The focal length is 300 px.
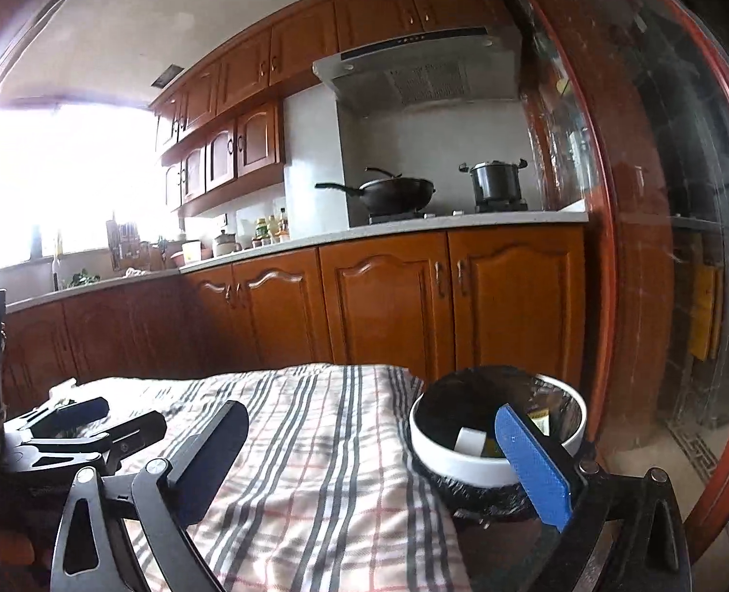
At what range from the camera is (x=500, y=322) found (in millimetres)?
857

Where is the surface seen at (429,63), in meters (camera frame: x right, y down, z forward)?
(0.264, -0.984, 0.949)

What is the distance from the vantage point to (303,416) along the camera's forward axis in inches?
14.56

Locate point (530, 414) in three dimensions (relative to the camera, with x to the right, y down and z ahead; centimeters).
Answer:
(22.3, 15.7, 33.4)

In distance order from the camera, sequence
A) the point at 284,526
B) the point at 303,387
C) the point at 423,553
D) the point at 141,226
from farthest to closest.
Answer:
the point at 141,226, the point at 303,387, the point at 284,526, the point at 423,553

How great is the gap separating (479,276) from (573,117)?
27.90 inches

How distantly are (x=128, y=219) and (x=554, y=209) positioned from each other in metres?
2.437

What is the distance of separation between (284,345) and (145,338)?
73.4 centimetres

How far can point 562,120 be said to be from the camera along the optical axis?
2.715ft

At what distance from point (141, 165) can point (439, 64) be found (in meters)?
2.073

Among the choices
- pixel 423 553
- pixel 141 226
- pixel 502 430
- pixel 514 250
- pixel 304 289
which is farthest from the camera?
pixel 141 226

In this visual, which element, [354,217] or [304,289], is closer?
[304,289]

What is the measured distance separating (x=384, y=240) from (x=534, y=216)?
1.577 feet

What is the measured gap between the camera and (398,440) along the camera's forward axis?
28.4cm

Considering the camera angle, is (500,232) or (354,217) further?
(354,217)

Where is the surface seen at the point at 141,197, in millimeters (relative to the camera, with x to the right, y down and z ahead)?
(-1602, -742, 1627)

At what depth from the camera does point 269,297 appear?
3.823 feet

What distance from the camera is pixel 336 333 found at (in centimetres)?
107.7

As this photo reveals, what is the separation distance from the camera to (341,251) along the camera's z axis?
1017 millimetres

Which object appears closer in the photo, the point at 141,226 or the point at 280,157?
the point at 280,157

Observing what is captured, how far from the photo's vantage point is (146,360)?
1.136m

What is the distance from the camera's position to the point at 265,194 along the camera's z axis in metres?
1.715

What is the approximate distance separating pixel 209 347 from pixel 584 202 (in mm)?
1685
